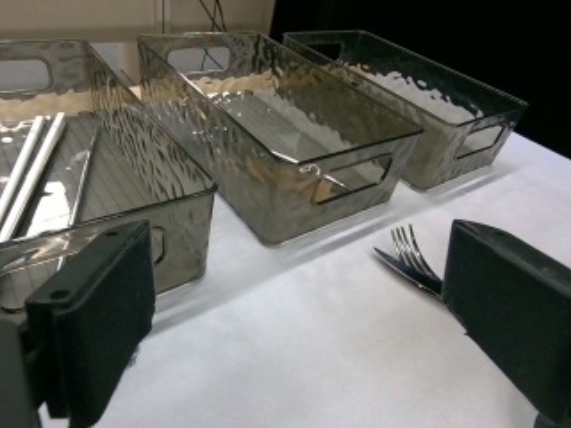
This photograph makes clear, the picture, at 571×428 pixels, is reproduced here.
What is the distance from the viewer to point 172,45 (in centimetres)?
41.6

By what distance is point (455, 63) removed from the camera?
0.853 metres

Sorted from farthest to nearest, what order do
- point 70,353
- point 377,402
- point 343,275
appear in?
1. point 343,275
2. point 377,402
3. point 70,353

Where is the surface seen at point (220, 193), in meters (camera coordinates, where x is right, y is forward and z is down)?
(-0.057, 0.333, -0.018)

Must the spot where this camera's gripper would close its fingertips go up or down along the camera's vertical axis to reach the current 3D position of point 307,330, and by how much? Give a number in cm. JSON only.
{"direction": "down", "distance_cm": 6.7}

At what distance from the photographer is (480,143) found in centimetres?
42.3

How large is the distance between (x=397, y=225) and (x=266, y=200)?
0.136 m

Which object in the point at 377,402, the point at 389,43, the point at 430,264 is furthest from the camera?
the point at 389,43

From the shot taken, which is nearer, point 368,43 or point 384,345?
point 384,345

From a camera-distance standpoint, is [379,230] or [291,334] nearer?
[291,334]

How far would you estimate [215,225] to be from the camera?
0.305m

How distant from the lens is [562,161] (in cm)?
52.2

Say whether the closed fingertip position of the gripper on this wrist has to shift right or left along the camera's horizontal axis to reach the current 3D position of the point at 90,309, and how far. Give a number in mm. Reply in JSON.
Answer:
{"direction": "left", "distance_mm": 40}

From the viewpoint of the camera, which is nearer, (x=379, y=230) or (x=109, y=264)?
(x=109, y=264)

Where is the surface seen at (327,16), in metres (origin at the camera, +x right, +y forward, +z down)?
(0.108, 1.008, -0.513)

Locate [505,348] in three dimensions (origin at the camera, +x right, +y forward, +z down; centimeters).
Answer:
(4.4, 7.9, 2.7)

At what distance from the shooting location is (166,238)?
0.216 m

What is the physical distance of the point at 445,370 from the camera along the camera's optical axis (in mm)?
242

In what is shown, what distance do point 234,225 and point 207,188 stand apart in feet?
0.278

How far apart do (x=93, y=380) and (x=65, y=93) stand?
38.9 centimetres

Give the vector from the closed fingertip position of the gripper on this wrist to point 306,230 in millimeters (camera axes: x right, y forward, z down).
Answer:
(11, 199, 6)

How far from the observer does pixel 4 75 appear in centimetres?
34.5

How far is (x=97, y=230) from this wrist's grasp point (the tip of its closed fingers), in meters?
0.117

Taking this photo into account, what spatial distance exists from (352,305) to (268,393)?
87 millimetres

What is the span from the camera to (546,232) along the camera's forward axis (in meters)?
0.383

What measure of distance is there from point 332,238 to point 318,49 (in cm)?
34.3

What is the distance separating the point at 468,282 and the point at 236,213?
24.5 centimetres
